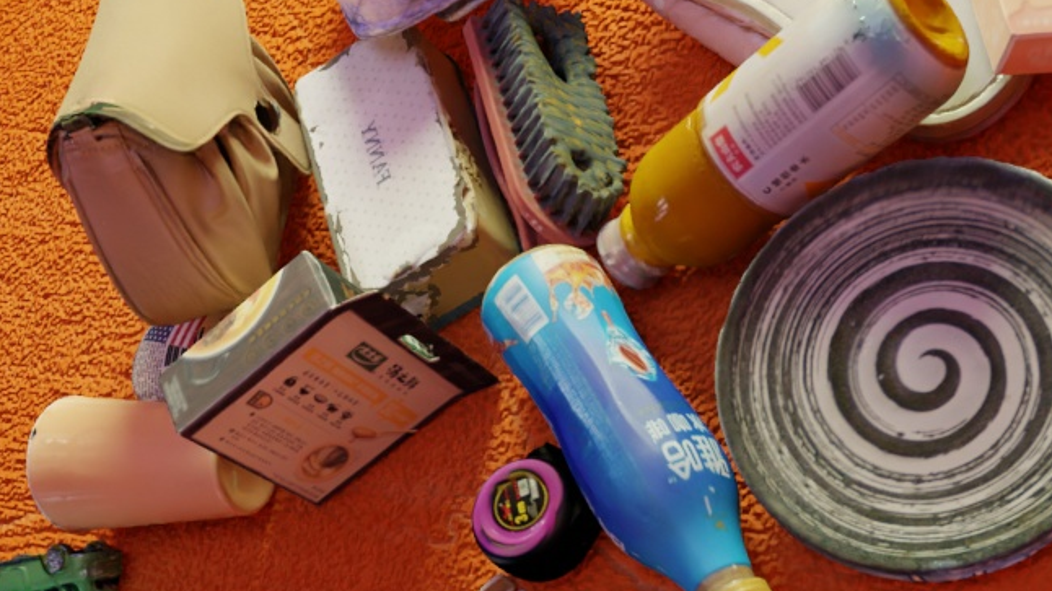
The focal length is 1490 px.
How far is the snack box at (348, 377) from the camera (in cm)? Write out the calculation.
Opposite edges: (162, 390), (494, 377)
True span ≈ 16.7 cm
Span in the image = √((494 - 162)² + (390 - 377)²) = 332 px
Depth = focal length × true span / span in the image = 1490 × 16.7 / 332 = 74.9 cm
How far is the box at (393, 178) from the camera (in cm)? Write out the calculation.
Opposite edges: (352, 43), (450, 322)
True span ≈ 16.1 cm
Span in the image = √((450 - 352)² + (322 - 43)²) = 296 px
Depth = focal length × true span / span in the image = 1490 × 16.1 / 296 = 81.0 cm
